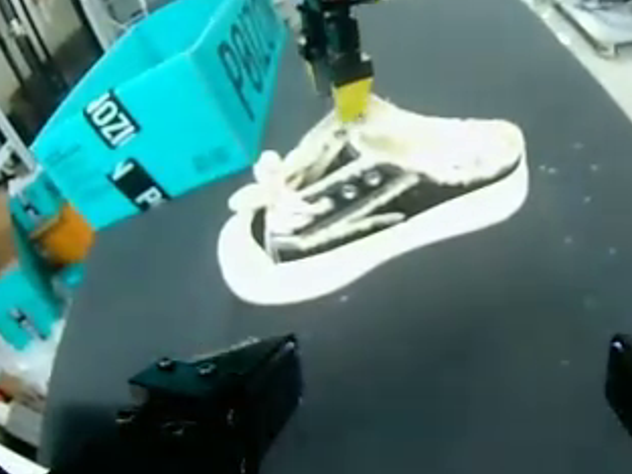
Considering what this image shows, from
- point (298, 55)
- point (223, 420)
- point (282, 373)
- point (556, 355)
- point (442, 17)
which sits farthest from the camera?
point (298, 55)

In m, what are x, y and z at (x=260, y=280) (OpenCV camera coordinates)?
(-0.044, 0.034, 0.332)

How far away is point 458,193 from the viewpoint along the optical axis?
0.283m

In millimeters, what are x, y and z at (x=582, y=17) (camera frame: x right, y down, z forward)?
(1220, -1070, 1566)

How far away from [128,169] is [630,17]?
2145 millimetres

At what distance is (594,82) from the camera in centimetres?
36.3

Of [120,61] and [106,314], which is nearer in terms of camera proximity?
[106,314]

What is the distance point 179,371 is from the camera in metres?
0.083

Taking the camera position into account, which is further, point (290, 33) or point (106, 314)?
point (290, 33)

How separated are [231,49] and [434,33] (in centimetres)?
29.0

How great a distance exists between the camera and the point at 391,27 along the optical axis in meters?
0.612

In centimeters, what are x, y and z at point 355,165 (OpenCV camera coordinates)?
(2.6, -4.8, 28.4)

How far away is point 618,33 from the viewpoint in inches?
54.64

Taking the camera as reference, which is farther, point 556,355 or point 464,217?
point 464,217

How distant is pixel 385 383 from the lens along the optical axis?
0.893ft

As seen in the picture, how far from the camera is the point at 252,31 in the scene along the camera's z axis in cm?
56.2

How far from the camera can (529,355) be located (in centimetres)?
23.8

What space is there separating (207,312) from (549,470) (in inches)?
11.81

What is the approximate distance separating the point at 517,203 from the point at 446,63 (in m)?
0.261

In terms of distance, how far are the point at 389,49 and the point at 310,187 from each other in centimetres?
36.1

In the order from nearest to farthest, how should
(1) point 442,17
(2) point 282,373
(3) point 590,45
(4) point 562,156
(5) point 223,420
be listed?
(5) point 223,420, (2) point 282,373, (4) point 562,156, (1) point 442,17, (3) point 590,45

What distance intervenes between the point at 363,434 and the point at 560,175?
25.6cm

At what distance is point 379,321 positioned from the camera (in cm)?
30.4
